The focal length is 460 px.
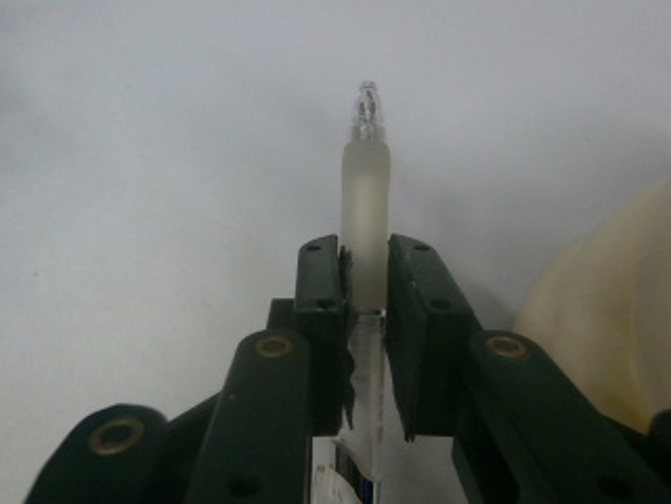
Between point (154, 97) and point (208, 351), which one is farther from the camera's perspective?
point (154, 97)

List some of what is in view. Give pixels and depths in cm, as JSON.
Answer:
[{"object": "thin frosted tube", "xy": [363, 198], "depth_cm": 8.8}, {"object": "cream ridged holder", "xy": [648, 305], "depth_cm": 8.1}]

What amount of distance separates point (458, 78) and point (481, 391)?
159 millimetres

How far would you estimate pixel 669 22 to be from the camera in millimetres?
198

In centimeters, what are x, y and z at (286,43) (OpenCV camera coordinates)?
(-2.2, -9.2, 20.0)

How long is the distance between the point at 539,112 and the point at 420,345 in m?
0.148

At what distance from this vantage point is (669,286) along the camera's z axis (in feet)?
0.253

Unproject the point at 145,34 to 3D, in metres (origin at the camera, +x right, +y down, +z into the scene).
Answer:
(-0.087, -0.100, 0.205)

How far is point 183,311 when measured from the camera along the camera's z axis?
0.530ft

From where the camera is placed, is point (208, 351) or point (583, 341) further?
point (208, 351)

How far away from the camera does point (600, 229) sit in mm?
122

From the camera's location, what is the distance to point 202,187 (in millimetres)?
178

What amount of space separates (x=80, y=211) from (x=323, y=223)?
9.7cm

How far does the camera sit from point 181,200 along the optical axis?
0.176m

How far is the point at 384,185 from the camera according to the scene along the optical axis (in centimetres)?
9.0

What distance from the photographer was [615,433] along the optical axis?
54 millimetres

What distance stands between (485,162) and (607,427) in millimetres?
137

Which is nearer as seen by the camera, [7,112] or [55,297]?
[55,297]
